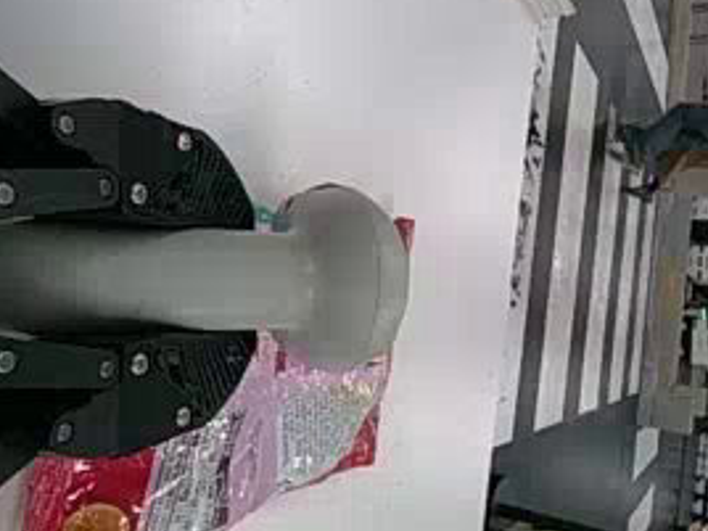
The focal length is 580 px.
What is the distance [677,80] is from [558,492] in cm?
485.3

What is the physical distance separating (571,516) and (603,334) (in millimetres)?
1358

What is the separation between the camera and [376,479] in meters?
0.46

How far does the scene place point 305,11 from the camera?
39.2 cm

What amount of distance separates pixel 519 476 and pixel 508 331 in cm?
84.9

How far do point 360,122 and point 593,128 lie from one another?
3600 millimetres

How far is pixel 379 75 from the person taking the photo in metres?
0.45

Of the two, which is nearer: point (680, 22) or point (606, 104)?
point (606, 104)

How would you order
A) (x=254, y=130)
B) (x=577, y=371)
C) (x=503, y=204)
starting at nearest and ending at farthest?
(x=254, y=130), (x=503, y=204), (x=577, y=371)

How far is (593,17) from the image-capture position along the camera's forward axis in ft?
11.30

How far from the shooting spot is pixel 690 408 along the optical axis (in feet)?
18.84

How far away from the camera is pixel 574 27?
3.14 meters

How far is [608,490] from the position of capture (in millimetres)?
4813

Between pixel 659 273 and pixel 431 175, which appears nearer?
pixel 431 175

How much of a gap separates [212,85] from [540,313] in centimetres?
288.7

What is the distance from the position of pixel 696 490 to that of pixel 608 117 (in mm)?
12918

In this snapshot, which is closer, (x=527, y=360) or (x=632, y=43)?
(x=527, y=360)

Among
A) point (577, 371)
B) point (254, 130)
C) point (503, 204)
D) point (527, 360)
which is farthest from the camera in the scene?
point (577, 371)

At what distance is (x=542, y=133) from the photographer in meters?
2.86

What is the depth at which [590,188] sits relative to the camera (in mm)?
3649

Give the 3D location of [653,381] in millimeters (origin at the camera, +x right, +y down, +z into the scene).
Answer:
(3324, 1293, 5950)

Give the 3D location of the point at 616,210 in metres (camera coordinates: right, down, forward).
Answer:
(2.085, -0.444, 4.321)

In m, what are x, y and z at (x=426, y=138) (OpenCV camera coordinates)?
(0.066, -0.113, 0.511)
